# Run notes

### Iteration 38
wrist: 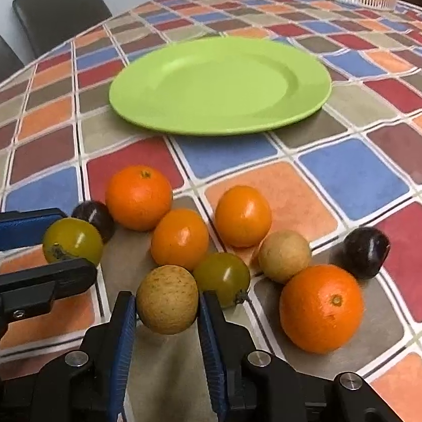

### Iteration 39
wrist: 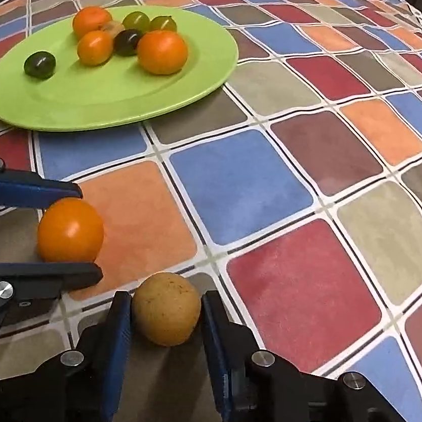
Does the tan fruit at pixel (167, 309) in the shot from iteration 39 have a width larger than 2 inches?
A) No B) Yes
A
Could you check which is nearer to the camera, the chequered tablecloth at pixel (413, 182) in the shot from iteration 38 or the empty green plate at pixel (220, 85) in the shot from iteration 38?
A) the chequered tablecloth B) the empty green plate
A
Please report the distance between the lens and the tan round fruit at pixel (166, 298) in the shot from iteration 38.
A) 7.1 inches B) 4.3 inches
B
